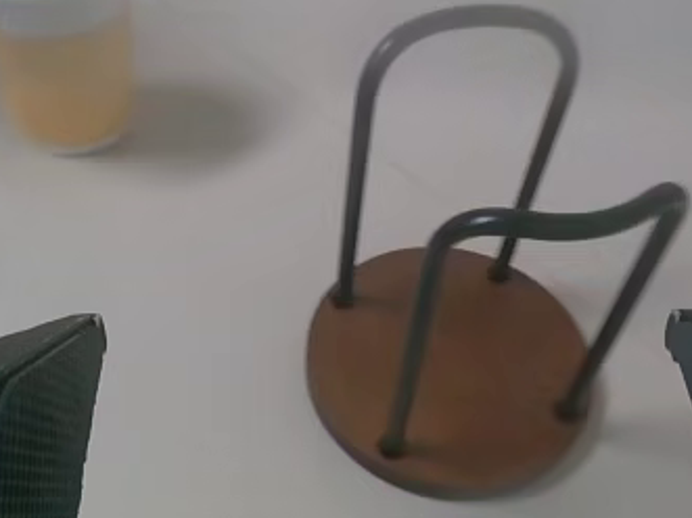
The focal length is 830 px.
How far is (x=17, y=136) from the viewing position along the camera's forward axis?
0.371m

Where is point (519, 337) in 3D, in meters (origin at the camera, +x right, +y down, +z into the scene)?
(0.065, 0.029, 0.312)

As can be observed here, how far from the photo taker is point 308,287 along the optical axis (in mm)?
329

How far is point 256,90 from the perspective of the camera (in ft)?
1.329

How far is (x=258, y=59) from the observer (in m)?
0.419

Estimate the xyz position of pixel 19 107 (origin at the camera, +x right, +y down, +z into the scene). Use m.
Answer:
(-0.141, -0.066, 0.351)

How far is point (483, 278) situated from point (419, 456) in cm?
8.4

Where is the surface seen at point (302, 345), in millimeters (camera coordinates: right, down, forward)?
(-17, 33, 311)

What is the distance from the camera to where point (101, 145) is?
1.213 ft

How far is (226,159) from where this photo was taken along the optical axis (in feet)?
1.225

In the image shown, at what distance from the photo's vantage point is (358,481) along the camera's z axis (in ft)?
0.912

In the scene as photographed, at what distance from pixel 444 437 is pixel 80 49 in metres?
0.207

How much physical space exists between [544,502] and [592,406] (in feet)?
0.147

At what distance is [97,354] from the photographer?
97mm

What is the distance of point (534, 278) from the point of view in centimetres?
34.0

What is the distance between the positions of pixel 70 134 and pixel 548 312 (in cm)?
21.8
